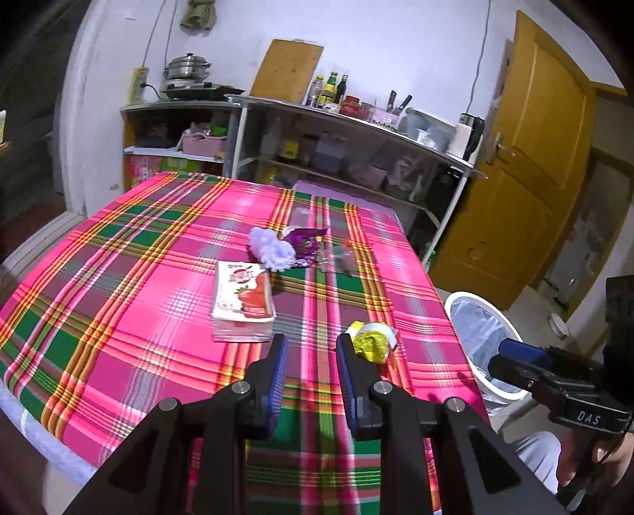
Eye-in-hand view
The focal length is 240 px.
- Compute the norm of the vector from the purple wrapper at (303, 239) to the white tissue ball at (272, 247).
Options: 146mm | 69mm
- 69mm
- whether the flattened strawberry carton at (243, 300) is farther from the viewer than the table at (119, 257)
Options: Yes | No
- No
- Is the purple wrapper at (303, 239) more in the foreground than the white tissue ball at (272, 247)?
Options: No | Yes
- No
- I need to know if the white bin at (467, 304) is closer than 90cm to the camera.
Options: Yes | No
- Yes
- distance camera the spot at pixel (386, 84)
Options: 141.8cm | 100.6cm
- 100.6cm
